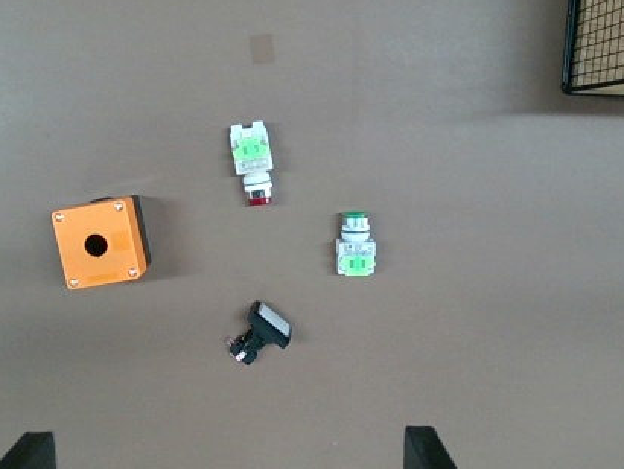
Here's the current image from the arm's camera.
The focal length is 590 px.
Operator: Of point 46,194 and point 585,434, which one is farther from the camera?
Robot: point 585,434
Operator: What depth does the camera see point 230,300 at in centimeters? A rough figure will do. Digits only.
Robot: 63
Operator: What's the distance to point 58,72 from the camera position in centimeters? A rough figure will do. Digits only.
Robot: 57
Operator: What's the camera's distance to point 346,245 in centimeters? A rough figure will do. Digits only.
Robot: 60
